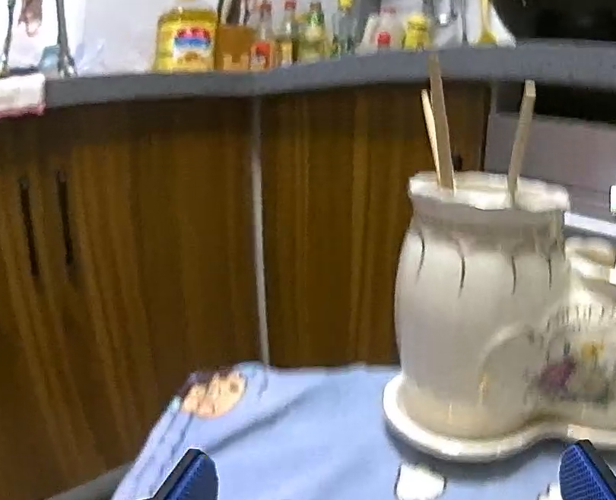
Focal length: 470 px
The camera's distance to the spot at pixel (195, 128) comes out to 79.6 cm.
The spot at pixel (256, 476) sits 23.0 cm from the camera.
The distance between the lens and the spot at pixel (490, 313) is 19.9 cm.
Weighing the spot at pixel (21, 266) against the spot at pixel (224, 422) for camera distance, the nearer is the spot at pixel (224, 422).
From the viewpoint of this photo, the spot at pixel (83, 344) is 71.9 cm away.
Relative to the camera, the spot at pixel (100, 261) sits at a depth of 72.4 cm.
